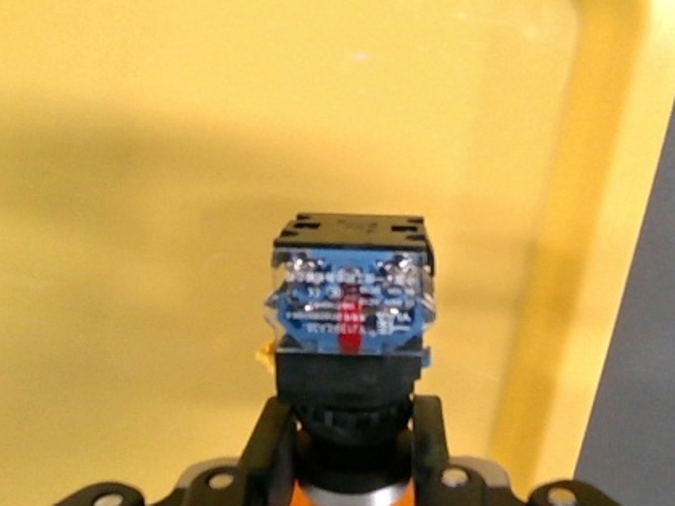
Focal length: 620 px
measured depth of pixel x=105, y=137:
211 millimeters
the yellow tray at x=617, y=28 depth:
177 millimeters
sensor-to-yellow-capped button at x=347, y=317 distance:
136 millimeters
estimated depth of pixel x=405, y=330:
136 millimeters
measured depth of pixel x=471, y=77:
198 millimeters
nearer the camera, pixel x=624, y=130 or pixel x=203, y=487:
pixel x=203, y=487
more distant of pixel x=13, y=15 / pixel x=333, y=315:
pixel x=13, y=15
